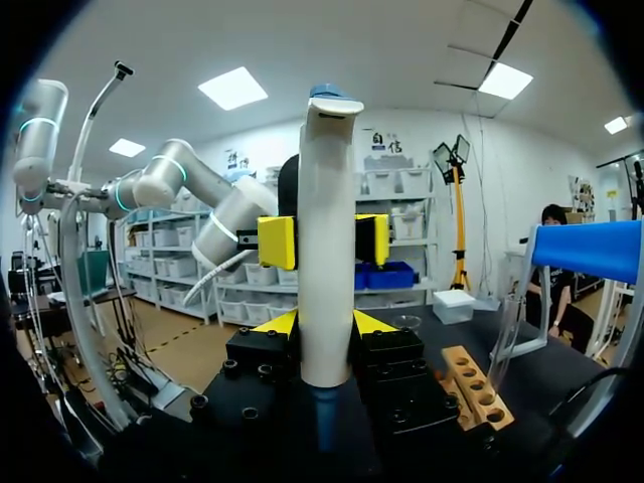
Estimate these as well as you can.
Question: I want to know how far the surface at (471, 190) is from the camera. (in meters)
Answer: approx. 2.13 meters

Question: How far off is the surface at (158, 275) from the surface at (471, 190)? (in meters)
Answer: approx. 4.41 meters

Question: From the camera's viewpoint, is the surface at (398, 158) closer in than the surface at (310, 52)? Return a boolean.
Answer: false

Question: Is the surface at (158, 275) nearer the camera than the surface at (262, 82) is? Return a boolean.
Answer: false

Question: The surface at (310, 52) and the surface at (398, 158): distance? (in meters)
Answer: approx. 1.55 meters

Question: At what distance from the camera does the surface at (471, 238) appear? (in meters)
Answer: approx. 2.12 meters

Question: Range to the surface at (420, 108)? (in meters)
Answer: approx. 2.24 meters

